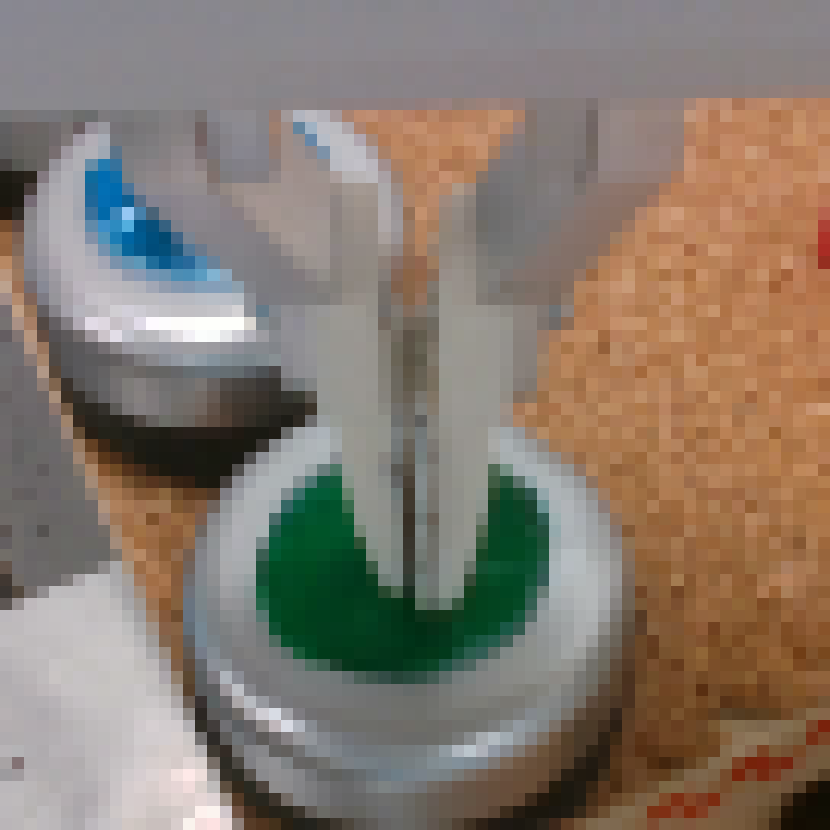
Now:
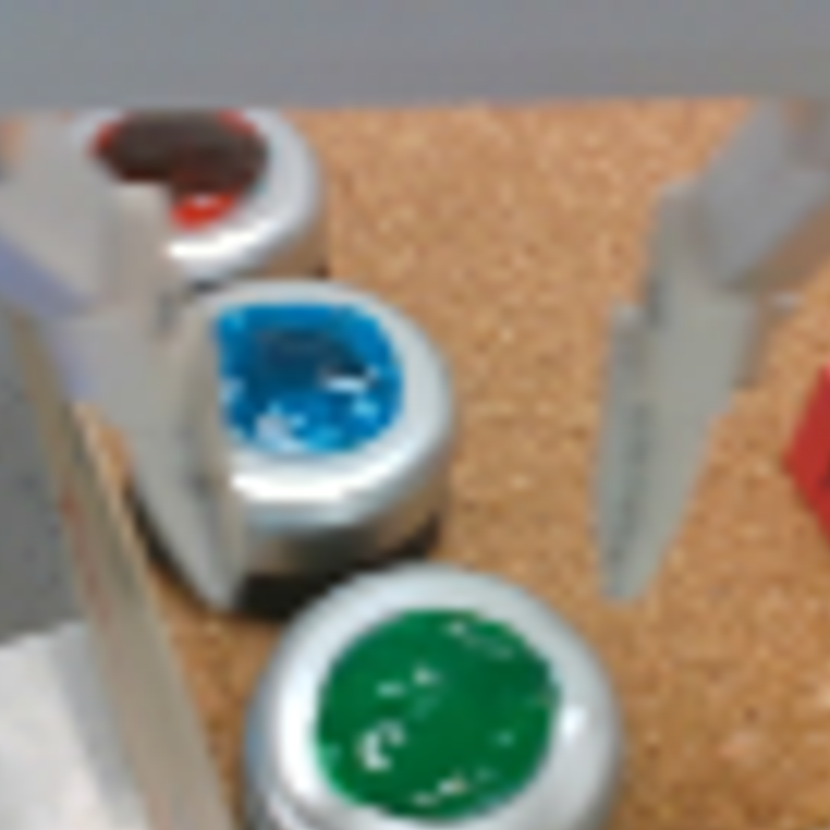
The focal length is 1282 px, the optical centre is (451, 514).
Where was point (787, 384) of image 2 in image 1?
[815, 166]
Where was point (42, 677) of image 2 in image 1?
[96, 615]
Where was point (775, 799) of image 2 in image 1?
out of view
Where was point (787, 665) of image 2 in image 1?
out of view
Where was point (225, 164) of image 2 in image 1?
out of view
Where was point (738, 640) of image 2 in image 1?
[774, 459]
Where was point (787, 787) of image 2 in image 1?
out of view
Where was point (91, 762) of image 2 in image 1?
[153, 696]
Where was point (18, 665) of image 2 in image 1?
[70, 605]
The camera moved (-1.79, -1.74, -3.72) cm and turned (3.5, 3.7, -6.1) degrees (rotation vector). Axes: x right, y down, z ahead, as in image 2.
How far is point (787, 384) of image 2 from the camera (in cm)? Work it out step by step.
Same point in image 1: (815, 166)
Lens distortion: small
With the camera's turn undone = (815, 166) rotated by (-3.5, -3.7, 6.1) degrees = (752, 289)
Disparity in y = 289 - 384 = -95 px
Pixels from centre = 289 - 514 = -225 px
Depth = (focal length * move down - pixels from centre * move ahead) / disparity = (1282 * (-1.74) - (-225) * (-3.72)) / (-95) = (-2230.68 - 837) / (-95) = -3067.68 / (-95) = 32.3 cm
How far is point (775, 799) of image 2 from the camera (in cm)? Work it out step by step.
Same point in image 1: out of view, so can't triangulate
Depth by eye ~ 25.8 cm
